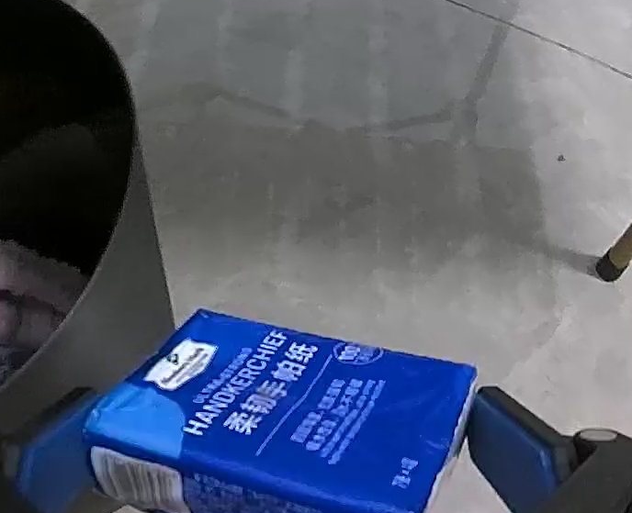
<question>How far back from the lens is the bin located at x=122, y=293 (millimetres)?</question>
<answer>Approx. 230 millimeters.</answer>
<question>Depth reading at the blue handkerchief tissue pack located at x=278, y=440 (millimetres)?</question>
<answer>Approx. 118 millimeters.</answer>
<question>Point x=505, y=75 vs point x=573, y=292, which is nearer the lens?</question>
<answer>Point x=573, y=292.</answer>
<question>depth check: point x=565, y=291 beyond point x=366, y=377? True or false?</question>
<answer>True.</answer>
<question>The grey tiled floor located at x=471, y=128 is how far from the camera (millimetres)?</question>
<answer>Approx. 606 millimeters.</answer>
